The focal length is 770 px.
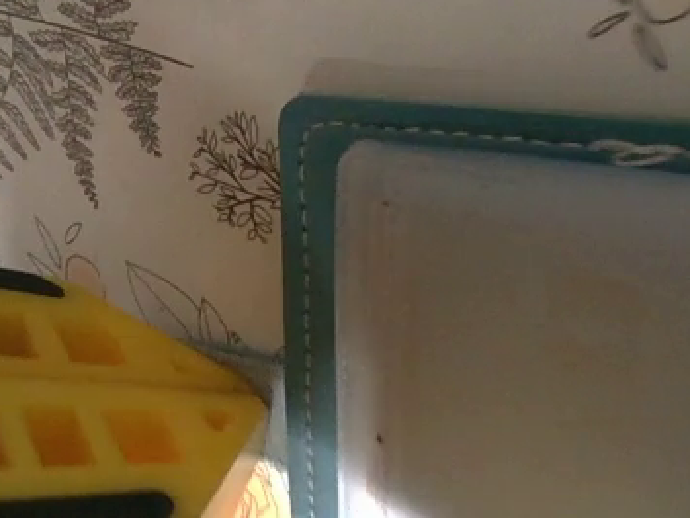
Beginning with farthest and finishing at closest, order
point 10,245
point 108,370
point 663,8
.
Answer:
1. point 10,245
2. point 108,370
3. point 663,8

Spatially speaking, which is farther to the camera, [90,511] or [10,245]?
[10,245]

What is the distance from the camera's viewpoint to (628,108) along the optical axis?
8.1 cm

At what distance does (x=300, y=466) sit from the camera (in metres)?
0.117

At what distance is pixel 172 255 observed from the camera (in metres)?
0.125

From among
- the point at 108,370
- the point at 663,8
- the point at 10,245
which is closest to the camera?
the point at 663,8

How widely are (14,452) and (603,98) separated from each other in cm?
7.4

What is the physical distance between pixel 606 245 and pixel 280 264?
0.048 metres

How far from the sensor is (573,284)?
0.084 meters

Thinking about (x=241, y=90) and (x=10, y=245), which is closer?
(x=241, y=90)

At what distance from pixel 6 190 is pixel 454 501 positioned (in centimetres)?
10.2

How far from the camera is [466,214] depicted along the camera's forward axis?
0.089 m

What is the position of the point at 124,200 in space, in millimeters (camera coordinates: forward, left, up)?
(127, 37, 10)

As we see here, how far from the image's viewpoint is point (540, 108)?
0.282 ft

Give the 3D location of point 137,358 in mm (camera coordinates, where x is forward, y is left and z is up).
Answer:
(110, 30, -15)

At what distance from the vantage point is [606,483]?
89mm

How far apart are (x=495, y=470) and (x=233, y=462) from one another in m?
0.034

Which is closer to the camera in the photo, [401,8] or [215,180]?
[401,8]

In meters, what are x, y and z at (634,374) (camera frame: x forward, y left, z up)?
(0.084, -0.031, -0.013)

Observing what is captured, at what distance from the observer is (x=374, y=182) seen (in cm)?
9.4

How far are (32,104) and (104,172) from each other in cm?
1.9

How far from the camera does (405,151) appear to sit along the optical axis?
9.2 centimetres
